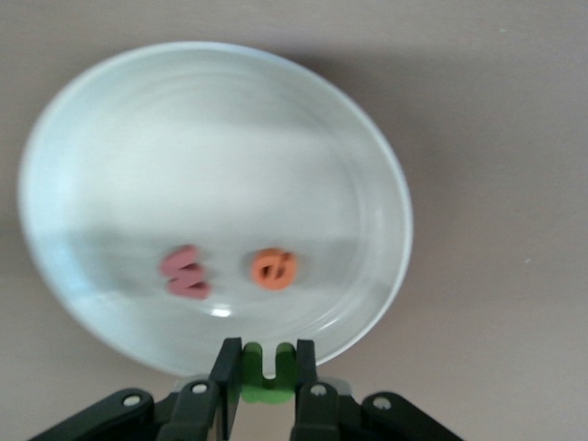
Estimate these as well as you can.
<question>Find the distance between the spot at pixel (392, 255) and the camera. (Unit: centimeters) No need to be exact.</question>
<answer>20 centimeters</answer>
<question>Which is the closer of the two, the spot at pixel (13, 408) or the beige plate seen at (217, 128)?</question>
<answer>the beige plate seen at (217, 128)</answer>
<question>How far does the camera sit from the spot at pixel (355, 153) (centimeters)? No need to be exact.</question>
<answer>18 centimeters</answer>
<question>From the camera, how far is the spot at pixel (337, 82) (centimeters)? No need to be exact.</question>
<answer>18 centimeters</answer>
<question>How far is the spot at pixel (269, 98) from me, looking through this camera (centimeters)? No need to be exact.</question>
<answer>18 centimeters</answer>
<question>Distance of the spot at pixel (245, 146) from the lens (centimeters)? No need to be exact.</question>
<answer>19 centimeters</answer>
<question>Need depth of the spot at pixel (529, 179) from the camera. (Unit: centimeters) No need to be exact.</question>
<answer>20 centimeters</answer>
